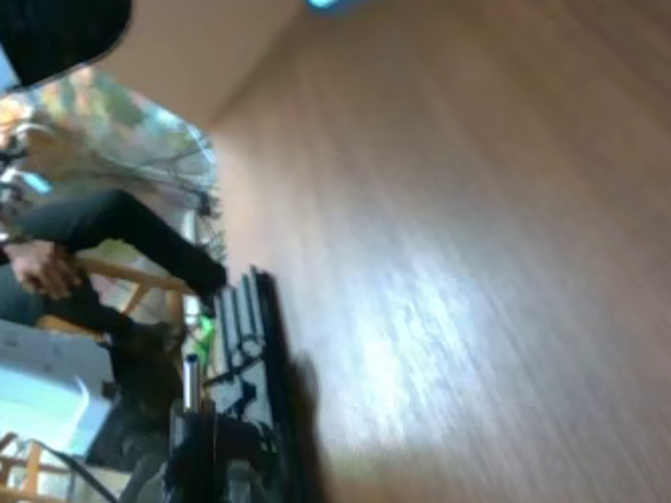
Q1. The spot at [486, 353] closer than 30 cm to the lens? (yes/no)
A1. no

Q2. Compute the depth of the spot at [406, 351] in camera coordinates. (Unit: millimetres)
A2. The spot at [406, 351] sits about 466 mm away.

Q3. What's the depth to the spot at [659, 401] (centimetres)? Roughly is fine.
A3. Estimated at 34 cm.

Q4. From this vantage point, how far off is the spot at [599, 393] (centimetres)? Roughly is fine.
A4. Looks like 36 cm.

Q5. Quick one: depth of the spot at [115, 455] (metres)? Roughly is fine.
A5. 0.40 m or so.

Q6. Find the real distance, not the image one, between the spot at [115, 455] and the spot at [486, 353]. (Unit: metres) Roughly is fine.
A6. I get 0.24 m.

